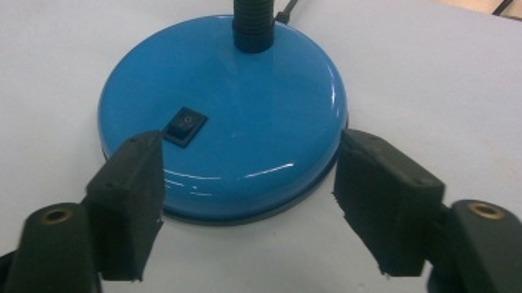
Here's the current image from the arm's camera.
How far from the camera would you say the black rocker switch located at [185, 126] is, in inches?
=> ~6.2 inches
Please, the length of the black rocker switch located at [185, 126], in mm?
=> ~20 millimeters
